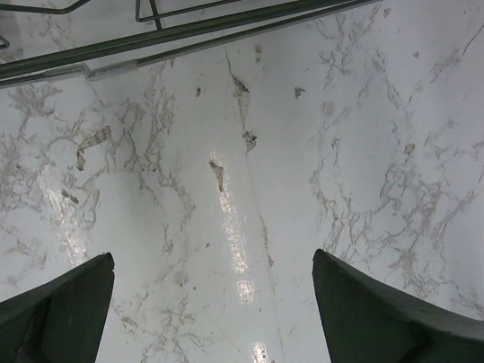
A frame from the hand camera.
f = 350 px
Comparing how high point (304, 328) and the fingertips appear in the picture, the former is lower.
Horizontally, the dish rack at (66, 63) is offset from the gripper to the left.
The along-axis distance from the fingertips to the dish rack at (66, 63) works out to 16.2 cm.
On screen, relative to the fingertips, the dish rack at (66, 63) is higher.
